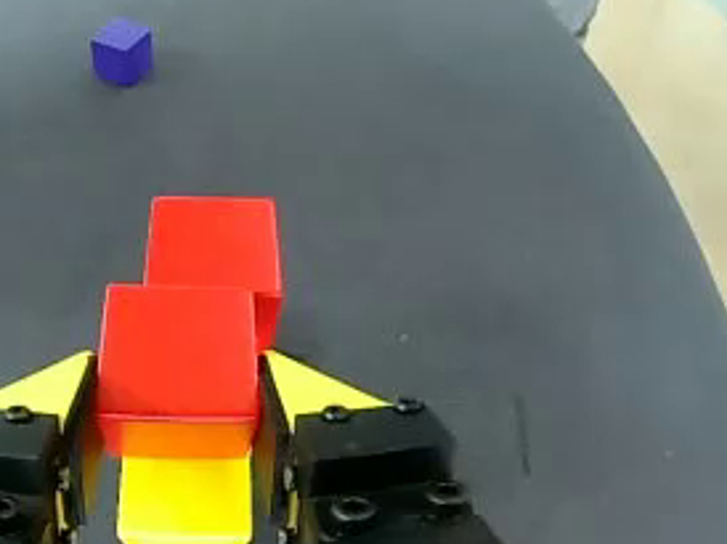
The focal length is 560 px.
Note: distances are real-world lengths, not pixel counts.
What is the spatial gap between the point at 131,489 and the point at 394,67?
1.138 feet

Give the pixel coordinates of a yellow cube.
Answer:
[184,502]

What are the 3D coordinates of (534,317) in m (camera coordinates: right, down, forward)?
(0.090, 0.026, 0.285)

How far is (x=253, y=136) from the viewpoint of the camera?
31.9 centimetres

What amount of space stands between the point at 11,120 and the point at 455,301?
0.278 metres

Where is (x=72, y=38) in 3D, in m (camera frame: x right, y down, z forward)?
(-0.207, -0.168, 0.342)

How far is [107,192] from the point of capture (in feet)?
0.891

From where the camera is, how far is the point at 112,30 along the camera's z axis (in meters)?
0.309

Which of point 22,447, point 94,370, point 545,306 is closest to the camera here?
point 22,447

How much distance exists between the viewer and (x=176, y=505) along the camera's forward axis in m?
0.117

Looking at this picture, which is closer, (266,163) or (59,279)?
(59,279)

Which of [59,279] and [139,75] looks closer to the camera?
[59,279]

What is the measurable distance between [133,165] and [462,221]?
18.6cm

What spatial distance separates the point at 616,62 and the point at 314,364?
2271 mm

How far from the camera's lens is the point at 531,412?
25.3 centimetres

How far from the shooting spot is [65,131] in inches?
11.39

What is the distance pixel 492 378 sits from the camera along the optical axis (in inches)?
10.22

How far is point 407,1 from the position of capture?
459 millimetres
